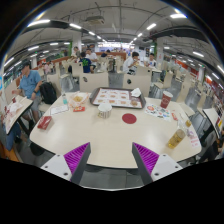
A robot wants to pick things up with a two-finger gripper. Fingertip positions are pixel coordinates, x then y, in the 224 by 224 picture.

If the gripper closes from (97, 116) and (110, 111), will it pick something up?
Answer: No

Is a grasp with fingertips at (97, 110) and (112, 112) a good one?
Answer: Yes

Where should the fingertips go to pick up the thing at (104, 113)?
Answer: [[97, 112], [112, 111]]

